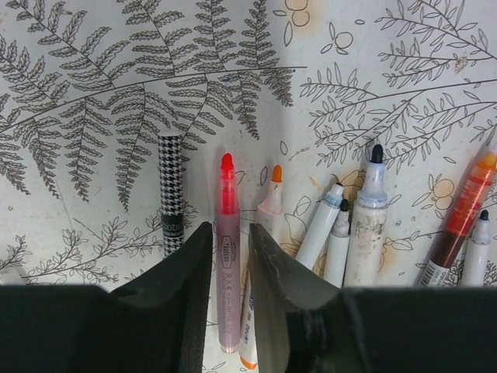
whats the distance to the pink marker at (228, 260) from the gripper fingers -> My estimate: 15 mm.
